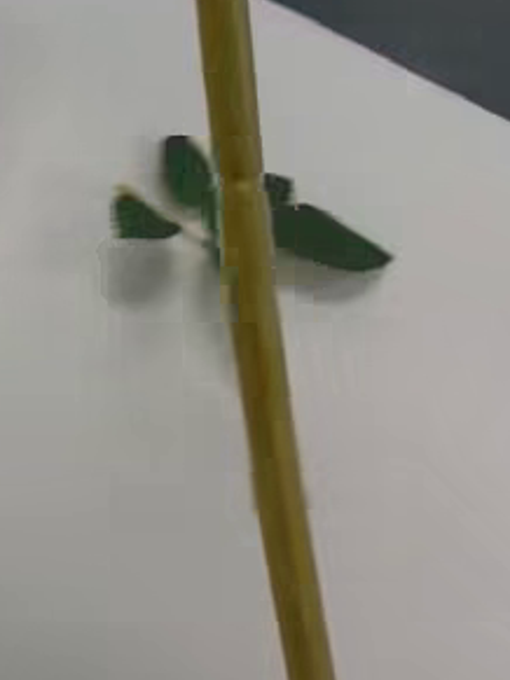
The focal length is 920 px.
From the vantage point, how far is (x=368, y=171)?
507 mm

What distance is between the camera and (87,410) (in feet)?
1.240

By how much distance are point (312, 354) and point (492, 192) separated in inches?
7.14

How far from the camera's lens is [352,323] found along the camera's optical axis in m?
0.455

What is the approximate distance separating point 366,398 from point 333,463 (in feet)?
0.135

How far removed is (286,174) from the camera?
48.1 cm

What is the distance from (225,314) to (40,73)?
0.135 metres

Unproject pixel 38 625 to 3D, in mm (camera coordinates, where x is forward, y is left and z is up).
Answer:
(331, 78, -103)

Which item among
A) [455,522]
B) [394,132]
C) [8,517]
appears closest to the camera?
[8,517]

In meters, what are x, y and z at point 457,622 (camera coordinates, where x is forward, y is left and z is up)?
(0.402, -0.092, -0.130)

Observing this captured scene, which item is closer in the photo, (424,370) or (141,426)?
(141,426)

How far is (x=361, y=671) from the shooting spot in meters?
0.372

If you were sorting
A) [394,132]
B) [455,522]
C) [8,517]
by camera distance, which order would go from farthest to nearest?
1. [394,132]
2. [455,522]
3. [8,517]

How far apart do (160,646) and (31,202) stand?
0.194 meters

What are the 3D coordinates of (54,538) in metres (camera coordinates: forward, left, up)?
(0.348, 0.075, -0.075)

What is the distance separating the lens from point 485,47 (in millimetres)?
1919

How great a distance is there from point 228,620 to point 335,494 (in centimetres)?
8.0

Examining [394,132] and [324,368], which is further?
[394,132]

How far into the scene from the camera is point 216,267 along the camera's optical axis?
1.431 ft

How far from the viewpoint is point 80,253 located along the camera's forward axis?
0.409 meters

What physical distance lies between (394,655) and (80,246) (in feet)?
0.728

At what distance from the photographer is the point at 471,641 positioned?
401 mm
